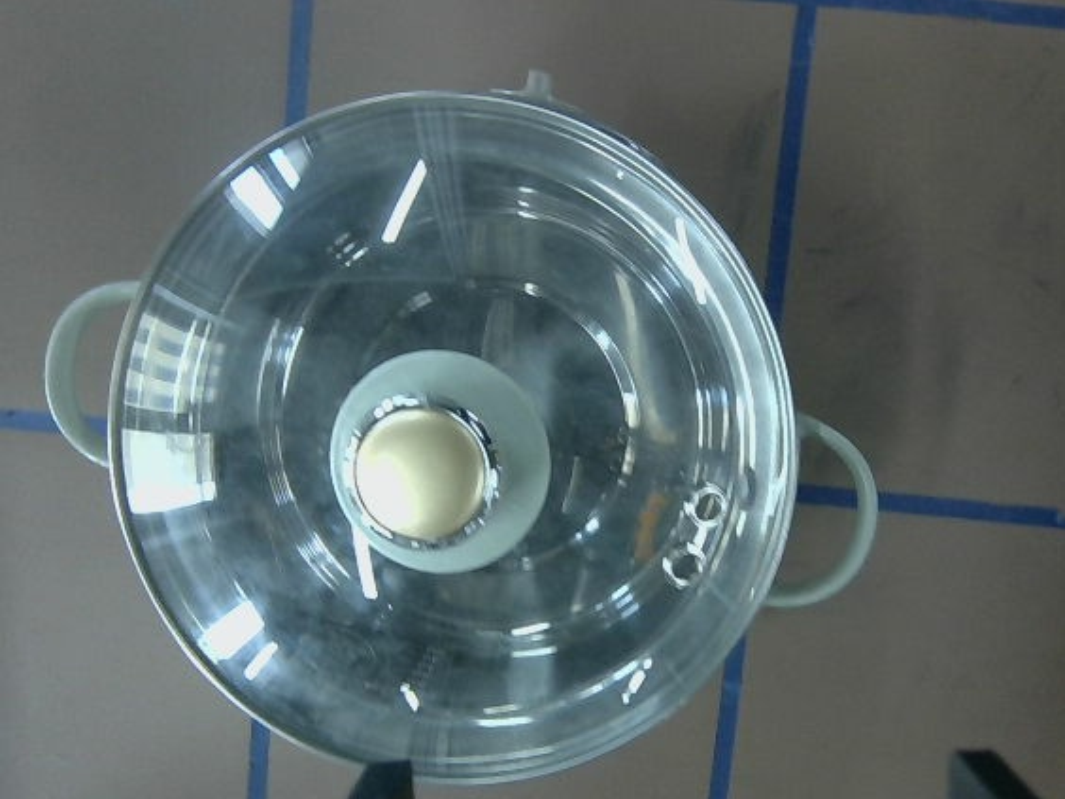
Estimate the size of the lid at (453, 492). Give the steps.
True size ≈ 23.7 cm
Endpoints: (453, 95), (453, 779)
Size in the image = 779 - 95 = 684 px
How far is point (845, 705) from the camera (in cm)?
44.9
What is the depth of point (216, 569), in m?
0.329
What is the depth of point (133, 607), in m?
0.452
